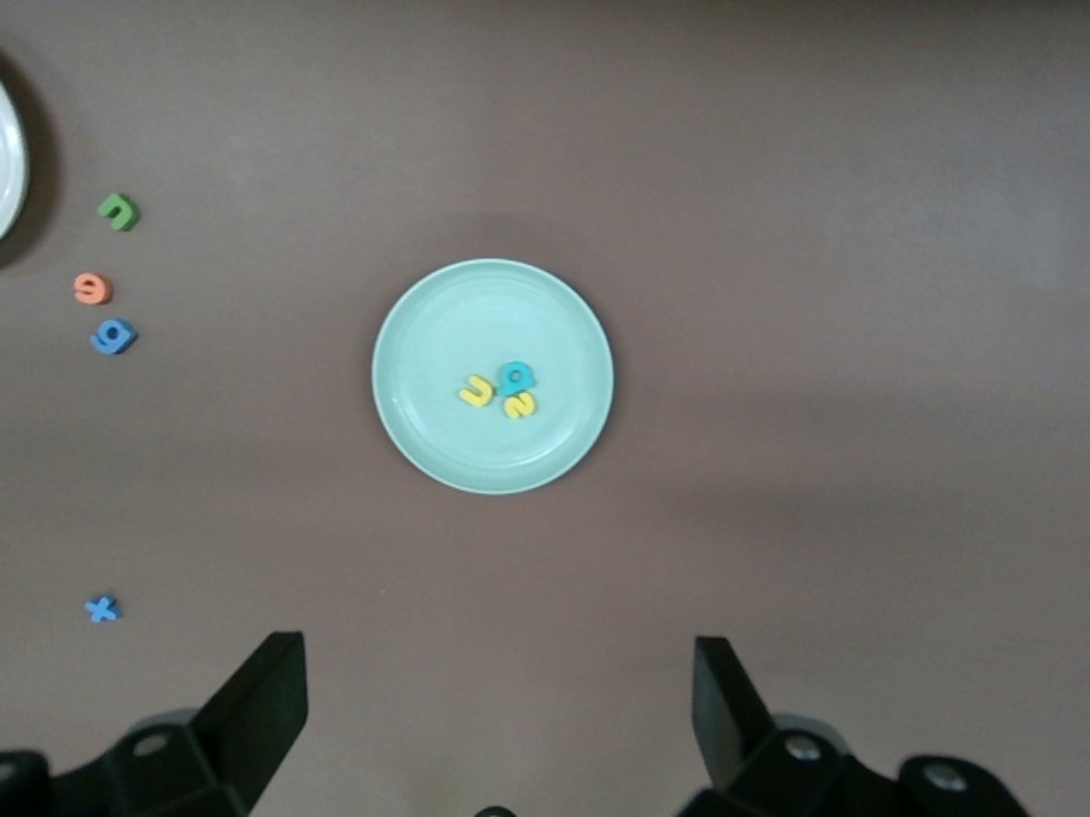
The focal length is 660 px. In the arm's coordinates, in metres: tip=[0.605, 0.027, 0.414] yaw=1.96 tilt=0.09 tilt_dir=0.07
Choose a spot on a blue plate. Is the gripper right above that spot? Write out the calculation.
Blue plate: pixel (479, 315)
Going straight down, the gripper lands at: (545, 383)
Offset right in the image ~ -0.054 m
Offset up in the image ~ 0.059 m
Image right, in the arm's axes = (cos(yaw), sin(yaw)) = (cos(1.96), sin(1.96)) = (-0.379, 0.925)
Image up, in the arm's axes = (-sin(yaw), cos(yaw)) = (-0.925, -0.379)
Move = offset right * image right + offset up * image up = -0.054 * (-0.379, 0.925) + 0.059 * (-0.925, -0.379) = (-0.034, -0.072) m
Target = tip + move = (0.605, 0.027) + (-0.034, -0.072) = (0.571, -0.045) m
Distance to move = sqrt((-0.034)**2 + (-0.072)**2) = 0.080 m
Lined up (within 0.02 m)? 0.080 >= 0.02, so no
